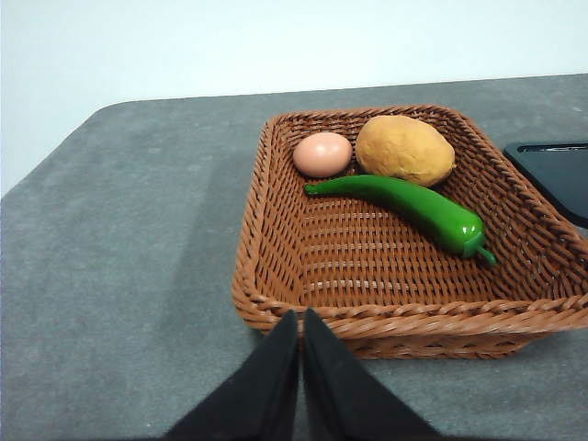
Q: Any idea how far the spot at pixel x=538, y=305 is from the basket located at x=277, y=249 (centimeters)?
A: 15.2
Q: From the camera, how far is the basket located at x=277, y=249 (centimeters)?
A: 27.7
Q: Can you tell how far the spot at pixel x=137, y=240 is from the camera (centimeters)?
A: 35.8
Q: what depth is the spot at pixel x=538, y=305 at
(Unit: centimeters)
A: 19.5
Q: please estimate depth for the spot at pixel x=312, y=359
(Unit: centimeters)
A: 9.7
